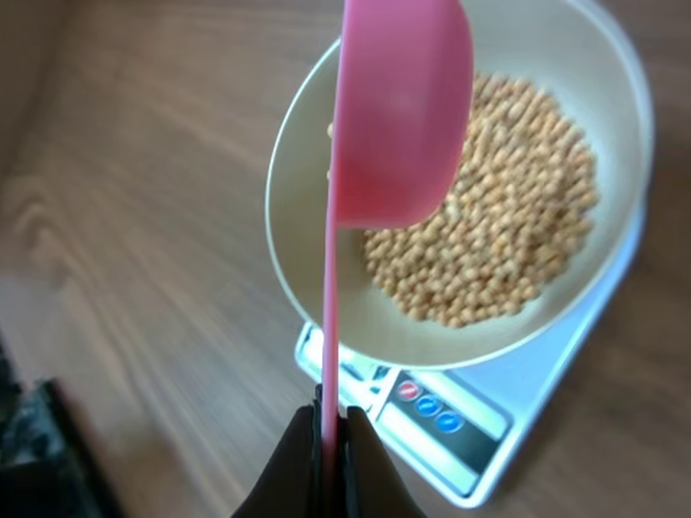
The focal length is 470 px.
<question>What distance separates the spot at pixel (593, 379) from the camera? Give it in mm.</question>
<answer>236 millimetres</answer>
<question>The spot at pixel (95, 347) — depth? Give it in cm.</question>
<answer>51.6 centimetres</answer>
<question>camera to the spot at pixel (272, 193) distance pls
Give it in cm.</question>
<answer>24.3 centimetres</answer>
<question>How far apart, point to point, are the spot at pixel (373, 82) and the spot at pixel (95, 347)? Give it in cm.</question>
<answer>52.2 centimetres</answer>
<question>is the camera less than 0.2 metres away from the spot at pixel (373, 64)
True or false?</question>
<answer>true</answer>
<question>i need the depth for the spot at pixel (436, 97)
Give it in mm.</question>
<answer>108 millimetres</answer>
